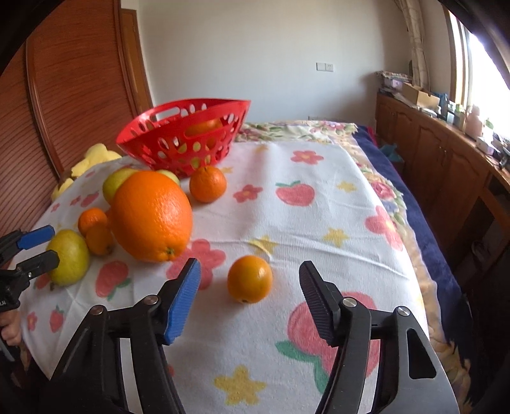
1. To grasp the small orange located at (250, 279), what opening width is needed? Use cm. Number only.
3.2
